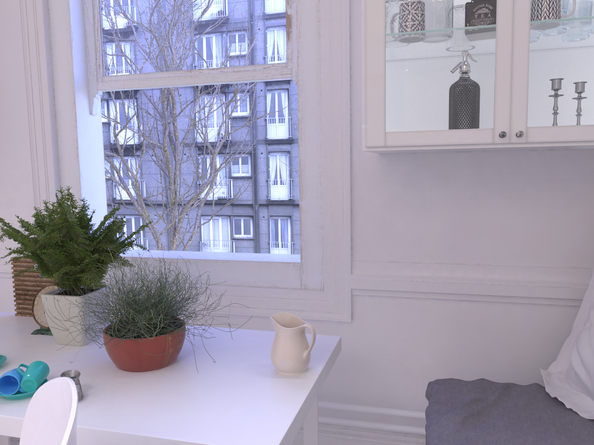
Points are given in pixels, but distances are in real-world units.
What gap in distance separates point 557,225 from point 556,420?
67cm

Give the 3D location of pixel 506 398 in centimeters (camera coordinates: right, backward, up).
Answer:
(63, -156, -53)

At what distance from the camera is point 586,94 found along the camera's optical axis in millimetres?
1364

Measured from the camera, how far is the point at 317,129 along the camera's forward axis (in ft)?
6.56

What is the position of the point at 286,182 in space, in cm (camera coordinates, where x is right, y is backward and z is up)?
(-11, -550, 43)

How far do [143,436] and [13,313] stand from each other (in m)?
1.27

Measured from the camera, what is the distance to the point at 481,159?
1.82 m

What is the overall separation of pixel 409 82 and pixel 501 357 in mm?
1066

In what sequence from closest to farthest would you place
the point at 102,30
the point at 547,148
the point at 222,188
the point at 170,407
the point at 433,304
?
the point at 170,407 < the point at 547,148 < the point at 433,304 < the point at 102,30 < the point at 222,188

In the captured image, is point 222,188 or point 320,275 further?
point 222,188

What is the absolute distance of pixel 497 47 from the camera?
4.61 ft

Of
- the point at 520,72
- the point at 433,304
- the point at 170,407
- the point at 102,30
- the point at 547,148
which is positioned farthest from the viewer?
the point at 102,30

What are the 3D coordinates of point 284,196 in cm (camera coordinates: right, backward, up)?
(-13, -553, 28)

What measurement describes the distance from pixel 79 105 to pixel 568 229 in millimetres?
2056

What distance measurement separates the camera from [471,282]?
1.86 meters

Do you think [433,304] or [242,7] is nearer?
[433,304]

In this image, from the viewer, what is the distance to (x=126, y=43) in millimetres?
2304

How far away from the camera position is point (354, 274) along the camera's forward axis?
197 centimetres

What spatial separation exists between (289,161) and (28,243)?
13.0ft

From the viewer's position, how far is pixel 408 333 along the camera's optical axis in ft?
6.42

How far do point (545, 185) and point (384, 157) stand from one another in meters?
0.56

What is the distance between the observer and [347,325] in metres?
2.02

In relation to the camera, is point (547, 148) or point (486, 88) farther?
point (547, 148)
